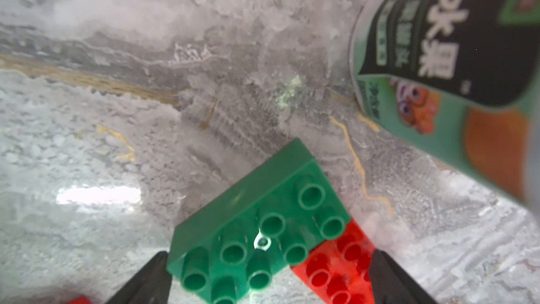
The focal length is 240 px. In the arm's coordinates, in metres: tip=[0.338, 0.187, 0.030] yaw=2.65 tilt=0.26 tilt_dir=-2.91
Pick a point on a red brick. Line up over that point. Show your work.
Red brick: at (337, 275)
Spot straight below the gripper: (269, 265)
Error right in the image ~ 0.034 m
Error up in the image ~ -0.018 m
Image right, in the arm's axes = (cos(yaw), sin(yaw)) = (cos(2.65), sin(2.65)) = (-0.882, 0.472)
Image up, in the arm's axes = (-sin(yaw), cos(yaw)) = (-0.472, -0.882)
Move = error right * image right + error up * image up = 0.034 * (-0.882, 0.472) + (-0.018) * (-0.472, -0.882) = (-0.021, 0.032) m
Goal = tip + move = (0.338, 0.187) + (-0.021, 0.032) = (0.317, 0.219) m
Length of the move = sqrt((-0.021)**2 + 0.032**2) = 0.038 m
Lined up already (within 0.02 m)? 0.038 >= 0.02, so no
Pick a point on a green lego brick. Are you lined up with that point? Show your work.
Green lego brick: at (259, 233)
Spot straight below the gripper: (269, 265)
Error right in the image ~ -0.004 m
Error up in the image ~ 0.017 m
Image right, in the arm's axes = (cos(yaw), sin(yaw)) = (cos(2.65), sin(2.65)) = (-0.882, 0.472)
Image up, in the arm's axes = (-sin(yaw), cos(yaw)) = (-0.472, -0.882)
Move = error right * image right + error up * image up = -0.004 * (-0.882, 0.472) + 0.017 * (-0.472, -0.882) = (-0.004, -0.017) m
Goal = tip + move = (0.338, 0.187) + (-0.004, -0.017) = (0.334, 0.170) m
Length of the move = sqrt((-0.004)**2 + (-0.017)**2) = 0.017 m
Lined up (within 0.02 m)? 0.017 < 0.02, so yes
